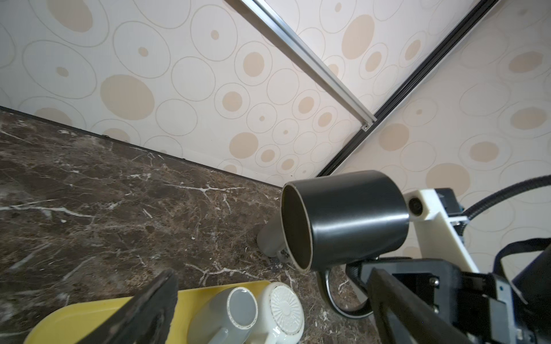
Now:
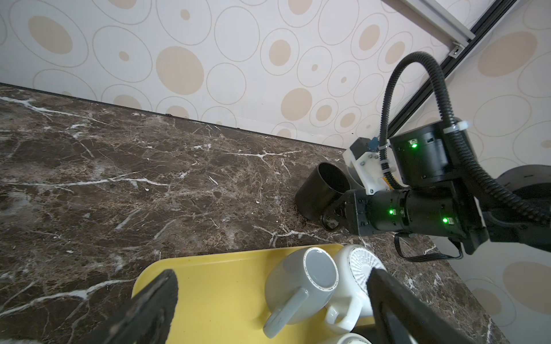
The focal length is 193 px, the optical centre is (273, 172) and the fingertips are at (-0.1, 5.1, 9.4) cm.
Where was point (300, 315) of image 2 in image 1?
out of view
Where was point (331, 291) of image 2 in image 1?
[249, 328]
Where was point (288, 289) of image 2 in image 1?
[209, 331]
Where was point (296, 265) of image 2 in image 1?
[220, 305]
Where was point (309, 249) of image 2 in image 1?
[234, 289]
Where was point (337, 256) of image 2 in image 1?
[261, 293]
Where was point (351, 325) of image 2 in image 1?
out of view
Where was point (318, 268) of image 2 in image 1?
[240, 307]
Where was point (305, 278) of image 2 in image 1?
[226, 318]
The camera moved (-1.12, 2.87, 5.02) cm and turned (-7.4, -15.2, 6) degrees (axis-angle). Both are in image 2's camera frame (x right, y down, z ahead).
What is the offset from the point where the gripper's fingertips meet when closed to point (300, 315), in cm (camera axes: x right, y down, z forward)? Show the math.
Same point in image 1: out of view, so can't triangulate
Estimated depth ≈ 25.8 cm
Right of the camera ≈ 3.6 cm
Down from the camera ≈ 18.0 cm
Offset = (right, down, depth) - fingertips = (3.6, 18.0, 25.8) - (-0.1, 5.1, 9.4) = (3.7, 12.9, 16.4) cm
Between the fingers? no
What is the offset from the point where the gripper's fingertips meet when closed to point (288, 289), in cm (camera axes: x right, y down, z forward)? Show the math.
Same point in image 1: (209, 331)
Lens distortion: small
With the camera's turn undone = (209, 331) rotated by (7.4, 15.2, -6) degrees = (279, 291)
Parallax in x = 279 - 288 = -9 px, too small to triangulate
Estimated depth ≈ 25.2 cm
Right of the camera ≈ 2.0 cm
Down from the camera ≈ 14.4 cm
Offset = (right, down, depth) - fingertips = (2.0, 14.4, 25.2) - (-0.1, 5.1, 9.4) = (2.1, 9.3, 15.8) cm
Between the fingers? no
